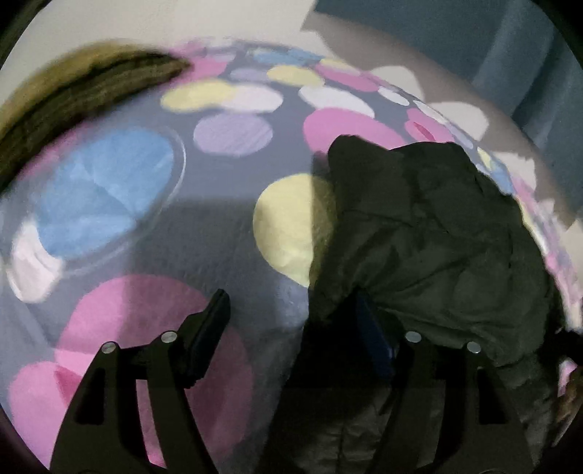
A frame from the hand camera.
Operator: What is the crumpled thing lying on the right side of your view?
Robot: a shiny black garment
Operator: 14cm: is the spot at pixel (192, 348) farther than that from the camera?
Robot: No
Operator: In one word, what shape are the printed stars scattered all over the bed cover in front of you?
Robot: Circles
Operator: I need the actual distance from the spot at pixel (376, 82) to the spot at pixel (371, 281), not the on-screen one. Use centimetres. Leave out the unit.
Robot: 50.1
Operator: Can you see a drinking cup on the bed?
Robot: No, there is no cup on the bed.
